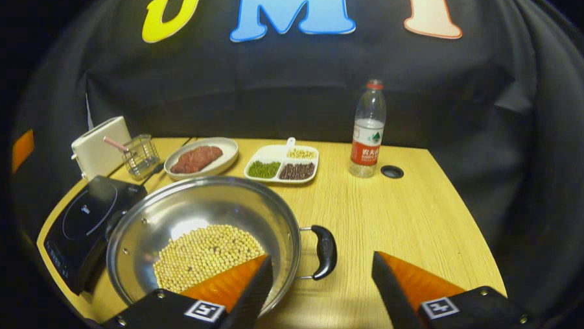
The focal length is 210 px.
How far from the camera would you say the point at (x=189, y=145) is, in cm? It's 56.8 cm away.
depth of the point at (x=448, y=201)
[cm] It's about 32.3 cm away.
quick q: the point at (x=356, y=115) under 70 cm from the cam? Yes
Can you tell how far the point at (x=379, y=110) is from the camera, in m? Estimated at 0.354 m.
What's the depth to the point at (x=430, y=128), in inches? It's 19.0 in away.
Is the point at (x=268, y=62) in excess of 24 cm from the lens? Yes
